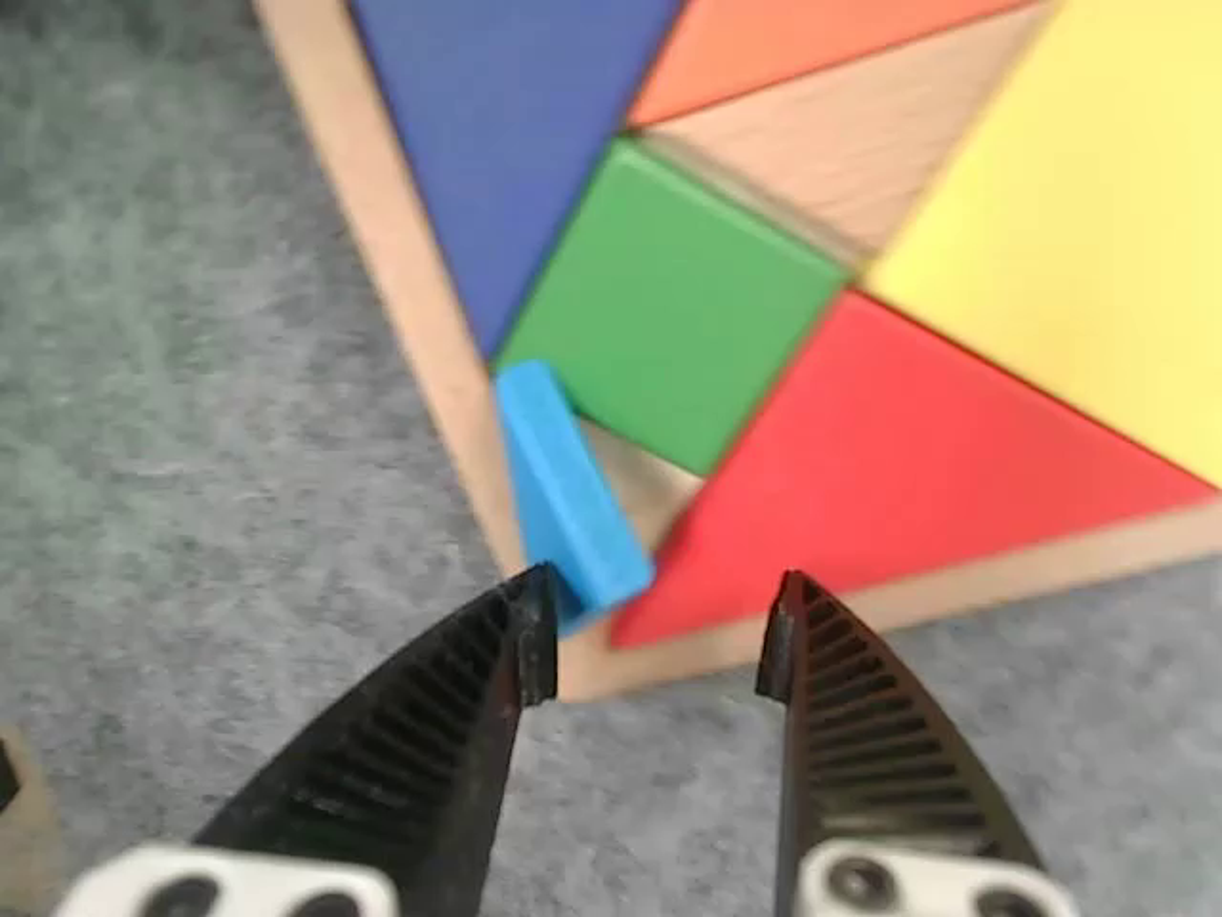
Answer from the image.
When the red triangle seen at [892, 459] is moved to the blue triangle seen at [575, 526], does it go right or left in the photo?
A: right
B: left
B: left
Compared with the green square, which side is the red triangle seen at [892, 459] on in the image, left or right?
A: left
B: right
B: right
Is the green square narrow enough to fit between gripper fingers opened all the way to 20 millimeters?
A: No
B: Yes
A: No
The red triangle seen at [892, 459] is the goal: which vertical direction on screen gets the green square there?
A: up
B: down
B: down
